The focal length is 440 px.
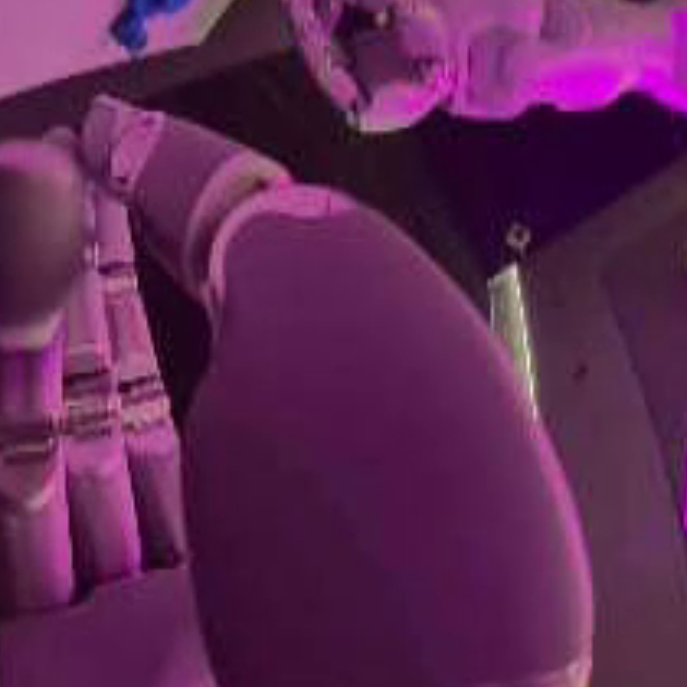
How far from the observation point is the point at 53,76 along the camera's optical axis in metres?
0.20

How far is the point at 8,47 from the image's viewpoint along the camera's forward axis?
0.482ft

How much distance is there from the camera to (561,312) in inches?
102.68

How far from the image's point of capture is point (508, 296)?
3.05m

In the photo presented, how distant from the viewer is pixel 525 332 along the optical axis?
2.79m

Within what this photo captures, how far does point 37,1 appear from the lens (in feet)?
0.47

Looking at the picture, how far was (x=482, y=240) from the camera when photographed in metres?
3.08

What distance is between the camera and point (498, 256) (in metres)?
3.10

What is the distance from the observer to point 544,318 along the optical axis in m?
2.69

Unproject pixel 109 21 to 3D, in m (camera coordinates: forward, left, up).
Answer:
(0.208, 0.132, 0.157)
